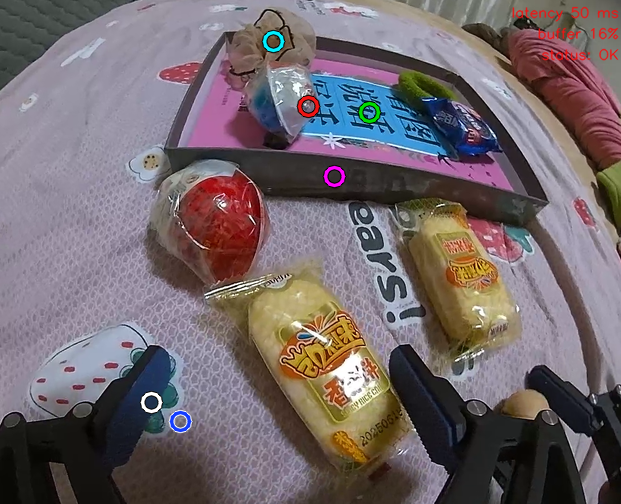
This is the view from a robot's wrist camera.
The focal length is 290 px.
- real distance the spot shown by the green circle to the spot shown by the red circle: 90 mm
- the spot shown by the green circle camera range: 237 mm
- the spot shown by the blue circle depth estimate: 94 mm
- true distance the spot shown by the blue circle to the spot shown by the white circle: 20 mm
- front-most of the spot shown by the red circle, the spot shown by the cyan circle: The spot shown by the red circle
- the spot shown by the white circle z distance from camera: 82 mm
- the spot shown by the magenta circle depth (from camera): 168 mm
